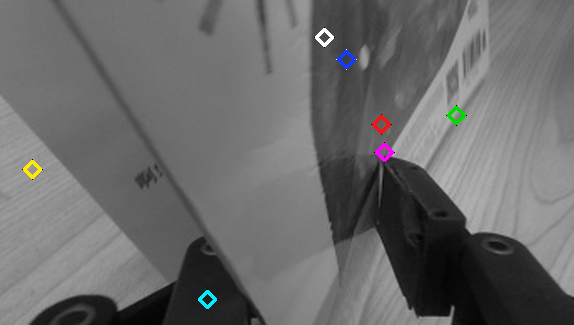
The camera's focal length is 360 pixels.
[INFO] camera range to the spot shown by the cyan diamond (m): 0.061
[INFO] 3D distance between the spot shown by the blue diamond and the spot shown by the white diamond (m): 0.009
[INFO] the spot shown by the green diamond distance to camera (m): 0.172
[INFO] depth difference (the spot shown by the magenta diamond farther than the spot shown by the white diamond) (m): 0.030
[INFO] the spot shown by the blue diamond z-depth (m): 0.075
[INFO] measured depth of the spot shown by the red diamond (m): 0.093
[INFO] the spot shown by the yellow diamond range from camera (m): 0.147
